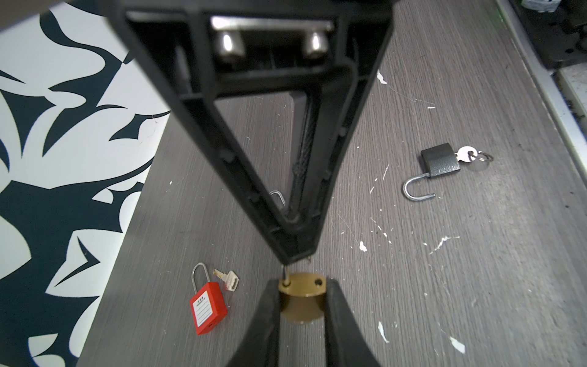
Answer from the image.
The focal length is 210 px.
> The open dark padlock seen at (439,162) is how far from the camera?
225 mm
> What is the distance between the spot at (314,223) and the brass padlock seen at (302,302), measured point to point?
34 mm
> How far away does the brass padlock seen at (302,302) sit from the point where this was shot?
87 mm
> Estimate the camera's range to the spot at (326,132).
69 mm
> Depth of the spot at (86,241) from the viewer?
437 mm
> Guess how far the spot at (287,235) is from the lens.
77 mm
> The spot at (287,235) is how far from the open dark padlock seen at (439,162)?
218 mm
